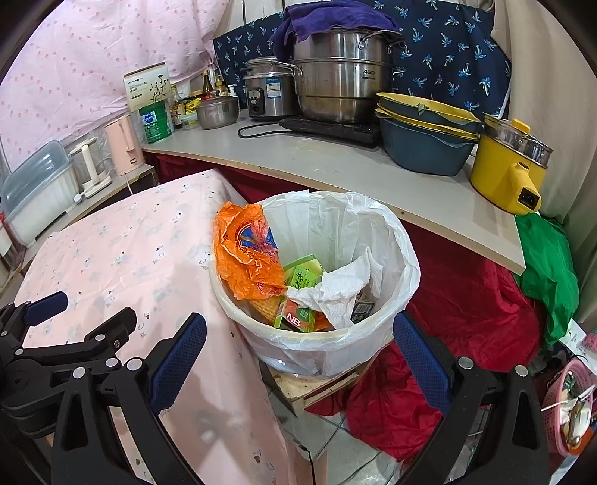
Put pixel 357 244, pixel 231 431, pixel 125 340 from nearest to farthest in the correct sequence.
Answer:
pixel 125 340 < pixel 231 431 < pixel 357 244

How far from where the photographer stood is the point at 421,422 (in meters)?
0.507

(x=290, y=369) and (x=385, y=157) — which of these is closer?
(x=290, y=369)

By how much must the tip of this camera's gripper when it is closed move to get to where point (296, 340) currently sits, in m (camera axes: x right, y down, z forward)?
(-0.004, 0.040, 0.058)

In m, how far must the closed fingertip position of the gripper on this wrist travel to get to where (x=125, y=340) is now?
0.118

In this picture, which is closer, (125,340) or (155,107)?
(125,340)

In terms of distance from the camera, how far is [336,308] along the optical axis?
11.64 inches

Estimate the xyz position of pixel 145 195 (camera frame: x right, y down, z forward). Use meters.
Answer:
(-0.382, -0.137, 0.467)

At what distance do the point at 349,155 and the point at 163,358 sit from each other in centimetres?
50.2

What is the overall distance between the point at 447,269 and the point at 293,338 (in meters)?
0.386

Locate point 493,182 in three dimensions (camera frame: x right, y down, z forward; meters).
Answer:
(0.367, -0.129, 0.309)

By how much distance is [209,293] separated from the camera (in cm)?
24.6

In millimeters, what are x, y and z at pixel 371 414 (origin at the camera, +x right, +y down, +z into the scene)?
(238, 545, 605)

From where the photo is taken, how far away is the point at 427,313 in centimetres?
51.5

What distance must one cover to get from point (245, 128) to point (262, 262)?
0.618 metres

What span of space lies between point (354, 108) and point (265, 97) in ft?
1.188

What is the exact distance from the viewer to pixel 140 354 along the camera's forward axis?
18.9cm

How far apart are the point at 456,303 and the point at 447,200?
254mm

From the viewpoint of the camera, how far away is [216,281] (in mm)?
241

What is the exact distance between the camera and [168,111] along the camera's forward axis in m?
0.823

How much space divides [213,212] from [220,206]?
3.7 centimetres

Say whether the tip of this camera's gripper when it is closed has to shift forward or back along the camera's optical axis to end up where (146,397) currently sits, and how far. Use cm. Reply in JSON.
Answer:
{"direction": "back", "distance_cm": 8.1}

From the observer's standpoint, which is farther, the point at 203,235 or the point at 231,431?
the point at 203,235

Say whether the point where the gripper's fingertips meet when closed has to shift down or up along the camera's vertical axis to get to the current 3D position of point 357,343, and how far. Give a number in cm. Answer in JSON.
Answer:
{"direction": "down", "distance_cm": 5.9}

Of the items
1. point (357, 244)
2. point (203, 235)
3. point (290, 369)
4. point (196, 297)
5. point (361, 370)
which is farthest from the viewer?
point (361, 370)

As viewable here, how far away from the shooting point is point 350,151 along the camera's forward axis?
1.598 ft

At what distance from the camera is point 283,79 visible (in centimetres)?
63.7
